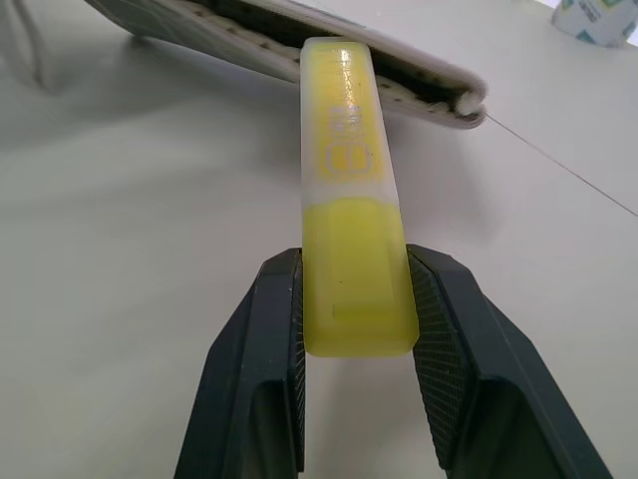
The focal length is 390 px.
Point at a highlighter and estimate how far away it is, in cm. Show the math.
Pixel: (351, 229)
Edge pixels: (303, 198), (397, 196)
Size in pixels = √((397 - 303)² + (198 - 196)²) = 94 px
Actual size ≈ 2.4 cm
Distance = focal length × actual size / size in pixels = 390 × 2.4 / 94 = 10.0 cm
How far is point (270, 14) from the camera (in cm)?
15.7
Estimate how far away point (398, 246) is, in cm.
9.1
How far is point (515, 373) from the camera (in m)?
0.059
